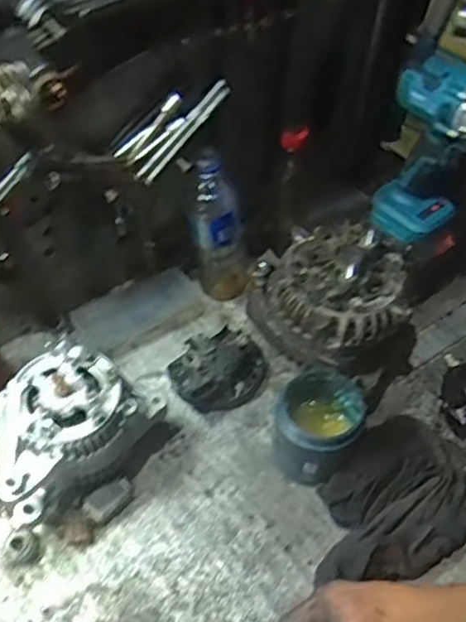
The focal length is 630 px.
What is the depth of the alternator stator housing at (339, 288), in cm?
70.0
